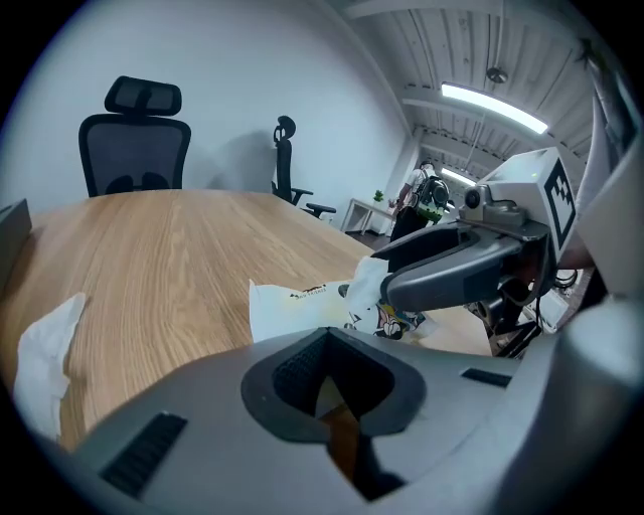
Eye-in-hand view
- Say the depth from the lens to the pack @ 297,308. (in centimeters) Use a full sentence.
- The distance from the camera to the pack @ 297,308 is 11.5 centimeters.
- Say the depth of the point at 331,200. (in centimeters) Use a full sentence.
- The distance from the camera to the point at 331,200 is 215.0 centimeters.
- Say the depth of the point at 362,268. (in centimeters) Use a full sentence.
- The distance from the camera to the point at 362,268 is 12.2 centimeters.
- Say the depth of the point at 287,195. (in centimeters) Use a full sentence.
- The distance from the camera to the point at 287,195 is 108.2 centimeters.
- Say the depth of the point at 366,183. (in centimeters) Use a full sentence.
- The distance from the camera to the point at 366,183 is 258.4 centimeters.
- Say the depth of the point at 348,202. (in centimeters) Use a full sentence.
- The distance from the camera to the point at 348,202 is 248.4 centimeters.
